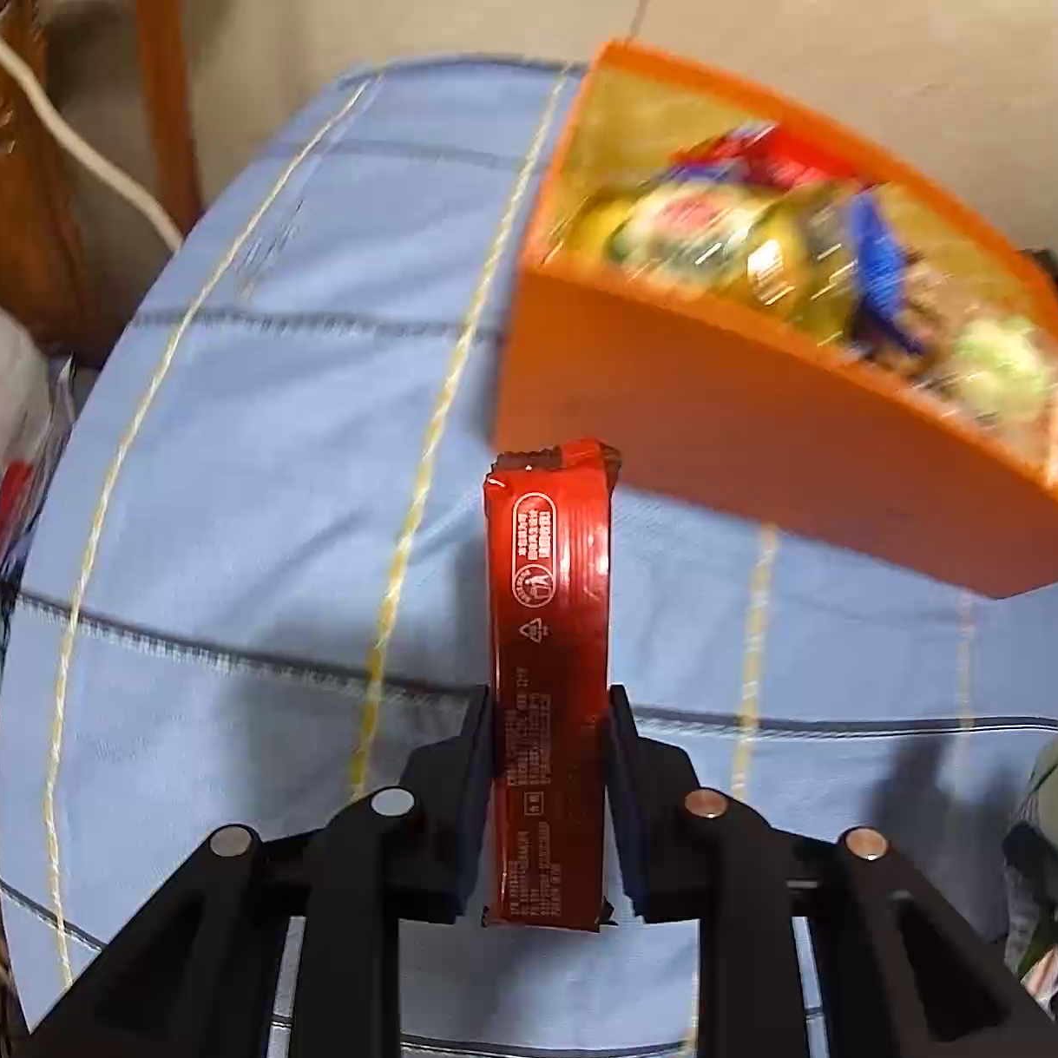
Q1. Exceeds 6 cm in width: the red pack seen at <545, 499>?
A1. no

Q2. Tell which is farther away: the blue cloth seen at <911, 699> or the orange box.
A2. the blue cloth

